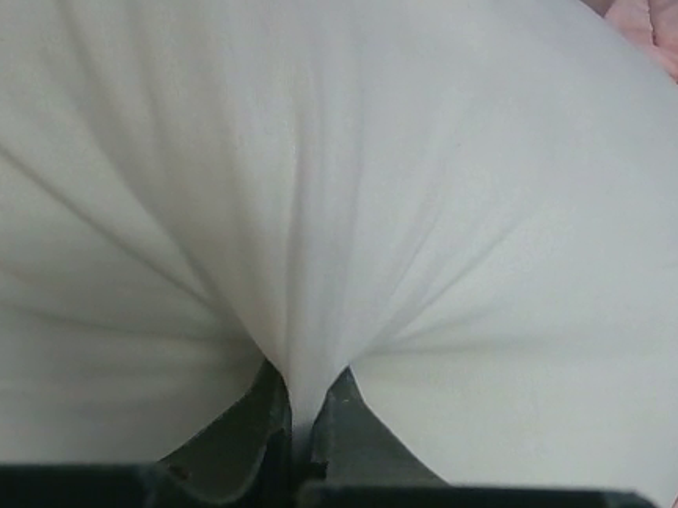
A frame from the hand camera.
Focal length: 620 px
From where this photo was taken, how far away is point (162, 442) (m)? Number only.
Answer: 0.15
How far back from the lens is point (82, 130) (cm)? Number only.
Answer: 15
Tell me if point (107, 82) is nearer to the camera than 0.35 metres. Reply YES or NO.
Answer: YES
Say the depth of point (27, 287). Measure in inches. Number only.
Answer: 6
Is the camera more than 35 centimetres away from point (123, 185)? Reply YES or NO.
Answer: NO
